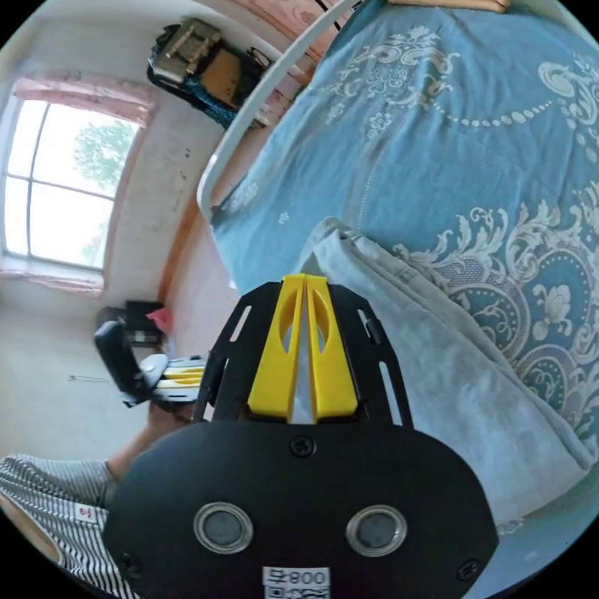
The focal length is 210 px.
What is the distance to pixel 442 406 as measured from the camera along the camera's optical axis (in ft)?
0.586

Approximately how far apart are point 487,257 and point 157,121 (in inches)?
128.60

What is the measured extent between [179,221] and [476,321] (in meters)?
3.593

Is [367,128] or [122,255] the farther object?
[122,255]

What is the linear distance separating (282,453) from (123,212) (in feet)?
11.803

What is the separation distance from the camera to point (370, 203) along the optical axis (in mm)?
300

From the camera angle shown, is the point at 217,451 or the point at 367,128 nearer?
the point at 217,451

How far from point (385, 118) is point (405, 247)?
0.252m

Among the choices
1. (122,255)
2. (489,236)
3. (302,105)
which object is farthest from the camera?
(122,255)

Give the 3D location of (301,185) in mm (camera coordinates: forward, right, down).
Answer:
(405, 3, -238)

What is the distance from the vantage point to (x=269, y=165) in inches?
19.13

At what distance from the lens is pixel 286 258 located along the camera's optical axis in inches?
16.33

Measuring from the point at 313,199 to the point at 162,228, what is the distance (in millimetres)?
3354

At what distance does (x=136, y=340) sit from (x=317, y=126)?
14.268 ft

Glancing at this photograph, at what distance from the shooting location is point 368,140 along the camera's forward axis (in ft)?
0.989

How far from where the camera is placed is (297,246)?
1.308 feet

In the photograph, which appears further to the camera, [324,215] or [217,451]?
[324,215]

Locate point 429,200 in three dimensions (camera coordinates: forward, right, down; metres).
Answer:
(0.237, 0.178, -0.132)

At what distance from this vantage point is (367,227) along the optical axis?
303mm

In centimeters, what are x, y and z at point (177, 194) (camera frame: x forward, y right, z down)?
(255.2, -179.5, -148.4)

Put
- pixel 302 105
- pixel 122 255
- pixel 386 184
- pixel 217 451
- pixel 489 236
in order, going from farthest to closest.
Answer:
1. pixel 122 255
2. pixel 302 105
3. pixel 386 184
4. pixel 489 236
5. pixel 217 451

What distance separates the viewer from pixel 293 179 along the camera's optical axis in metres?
0.423

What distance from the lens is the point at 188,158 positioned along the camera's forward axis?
227.8cm
